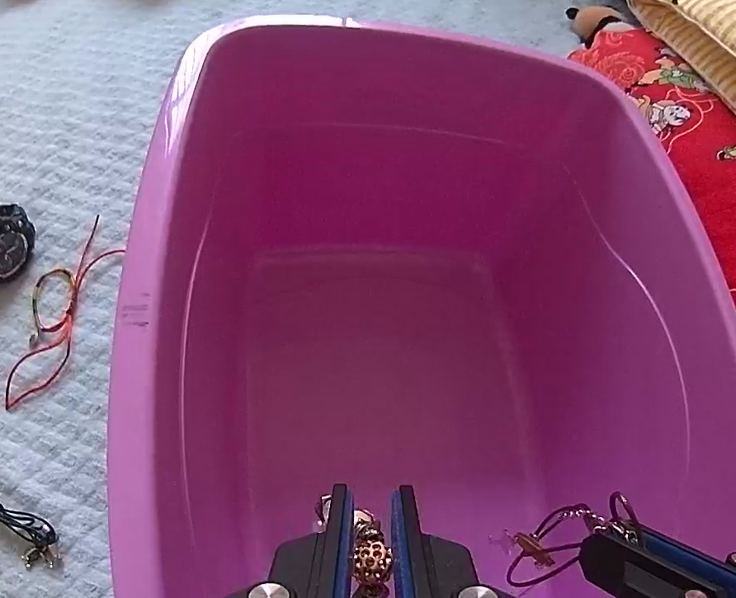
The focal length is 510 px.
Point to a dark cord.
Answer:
(20, 525)

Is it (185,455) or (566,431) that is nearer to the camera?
(185,455)

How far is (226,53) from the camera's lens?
216 mm

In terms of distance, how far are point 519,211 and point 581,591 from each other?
0.855 feet

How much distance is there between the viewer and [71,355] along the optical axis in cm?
30.8

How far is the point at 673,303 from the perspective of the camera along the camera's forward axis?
22.4 centimetres

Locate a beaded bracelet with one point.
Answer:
(375, 564)

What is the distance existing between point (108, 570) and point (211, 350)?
162 millimetres

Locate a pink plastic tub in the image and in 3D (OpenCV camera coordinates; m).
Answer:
[142, 317], at (-0.068, 0.004, 0.143)

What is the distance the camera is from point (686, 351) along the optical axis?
0.701 ft

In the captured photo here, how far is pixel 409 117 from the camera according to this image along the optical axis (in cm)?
28.1

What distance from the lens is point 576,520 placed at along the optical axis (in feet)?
0.925

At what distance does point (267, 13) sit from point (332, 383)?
17.57 inches

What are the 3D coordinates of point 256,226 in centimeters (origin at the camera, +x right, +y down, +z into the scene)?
(-7.6, -5.1, 34.0)

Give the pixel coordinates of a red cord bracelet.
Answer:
[55, 325]

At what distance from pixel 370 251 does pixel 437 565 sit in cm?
30.9

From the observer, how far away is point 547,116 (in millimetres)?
279

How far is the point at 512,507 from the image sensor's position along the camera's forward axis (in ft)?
1.028

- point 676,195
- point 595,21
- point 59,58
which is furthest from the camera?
point 595,21

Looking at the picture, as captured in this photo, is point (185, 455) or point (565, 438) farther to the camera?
point (565, 438)

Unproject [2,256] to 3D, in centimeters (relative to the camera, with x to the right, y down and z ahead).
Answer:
(-27.5, -4.3, 31.1)
